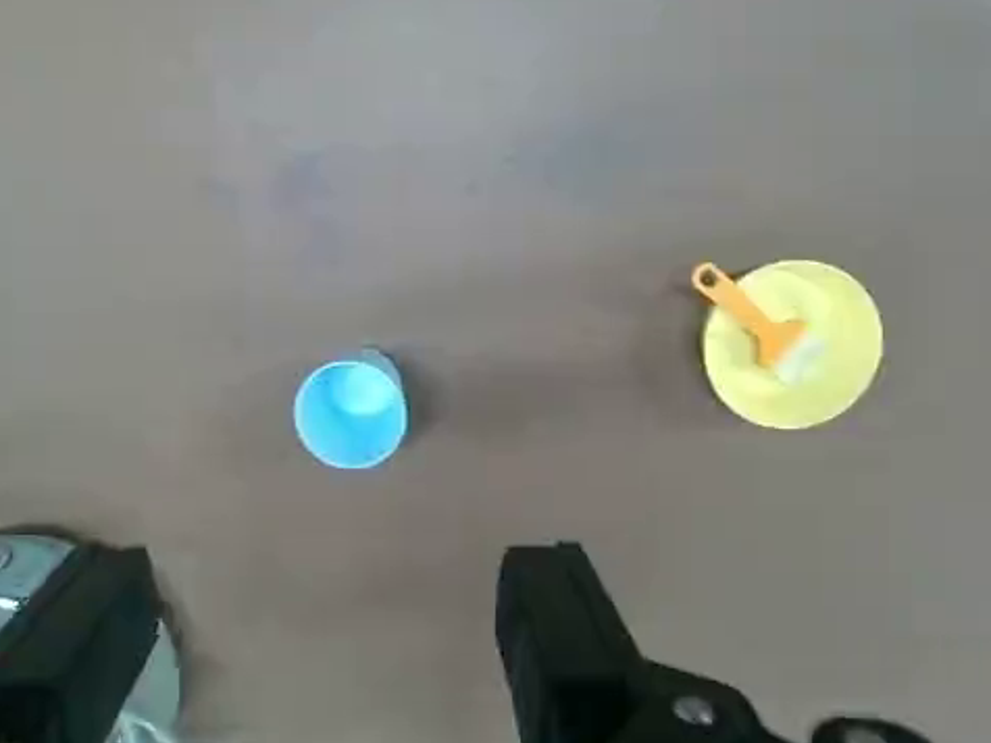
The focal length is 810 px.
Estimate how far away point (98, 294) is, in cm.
63.4
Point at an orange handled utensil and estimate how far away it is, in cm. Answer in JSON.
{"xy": [788, 348], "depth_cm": 58.6}
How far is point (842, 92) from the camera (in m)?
0.561
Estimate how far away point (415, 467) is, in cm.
63.6
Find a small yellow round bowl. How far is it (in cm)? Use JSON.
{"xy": [817, 292], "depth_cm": 57.6}
